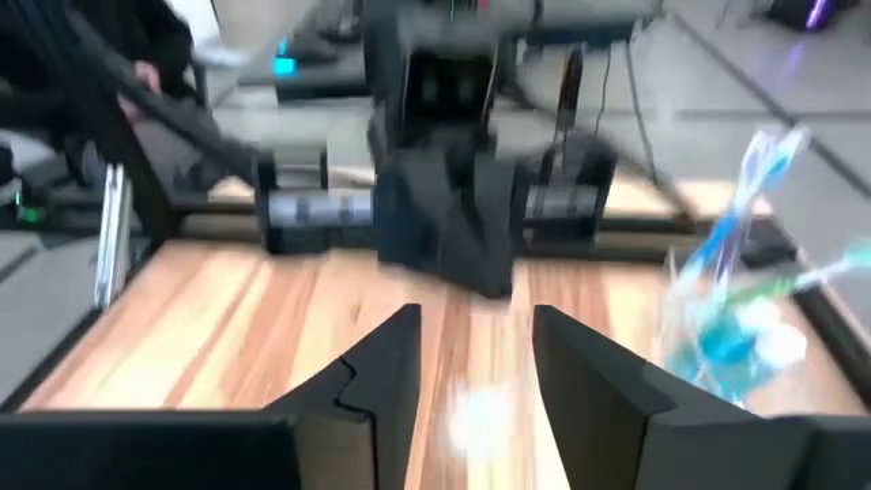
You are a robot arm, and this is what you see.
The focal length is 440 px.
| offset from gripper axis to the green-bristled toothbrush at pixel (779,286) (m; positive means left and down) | (-0.258, 0.094) |
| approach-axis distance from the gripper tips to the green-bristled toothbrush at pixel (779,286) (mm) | 215 |
